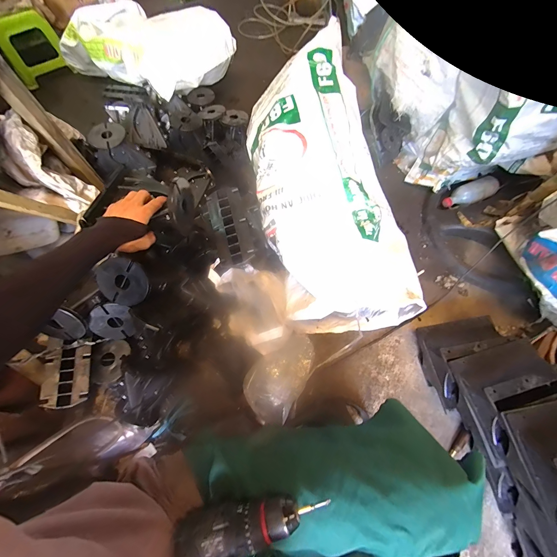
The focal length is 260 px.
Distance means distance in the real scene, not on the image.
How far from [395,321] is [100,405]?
3.106ft

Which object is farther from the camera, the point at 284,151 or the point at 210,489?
the point at 284,151

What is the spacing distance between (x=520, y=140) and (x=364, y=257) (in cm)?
67.3

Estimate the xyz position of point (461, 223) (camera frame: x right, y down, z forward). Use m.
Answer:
(0.670, -0.200, 0.969)

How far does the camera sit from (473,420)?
650mm

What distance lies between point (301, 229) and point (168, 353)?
0.501m

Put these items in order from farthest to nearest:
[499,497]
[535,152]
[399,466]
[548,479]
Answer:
1. [535,152]
2. [499,497]
3. [548,479]
4. [399,466]

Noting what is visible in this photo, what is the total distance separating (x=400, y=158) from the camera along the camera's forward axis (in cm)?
115.7

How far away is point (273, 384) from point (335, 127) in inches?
31.11

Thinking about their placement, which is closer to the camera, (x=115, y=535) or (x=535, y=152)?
(x=115, y=535)

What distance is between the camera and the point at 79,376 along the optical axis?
625mm

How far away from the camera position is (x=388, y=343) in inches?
33.40

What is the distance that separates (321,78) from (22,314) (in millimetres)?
979

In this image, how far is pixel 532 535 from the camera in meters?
0.563

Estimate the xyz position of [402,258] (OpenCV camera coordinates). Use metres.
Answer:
(0.337, -0.054, 0.717)

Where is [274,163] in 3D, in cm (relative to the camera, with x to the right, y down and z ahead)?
(-1.2, -35.8, 82.5)

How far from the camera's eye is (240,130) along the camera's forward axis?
1.113m

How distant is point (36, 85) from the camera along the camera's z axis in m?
1.375

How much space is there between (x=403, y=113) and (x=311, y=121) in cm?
51.5

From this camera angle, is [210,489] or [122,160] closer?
[210,489]

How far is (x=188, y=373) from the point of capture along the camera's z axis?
2.621 ft

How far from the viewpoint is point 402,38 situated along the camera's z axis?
36.74 inches

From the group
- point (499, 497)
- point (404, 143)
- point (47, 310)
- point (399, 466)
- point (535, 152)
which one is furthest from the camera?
point (404, 143)
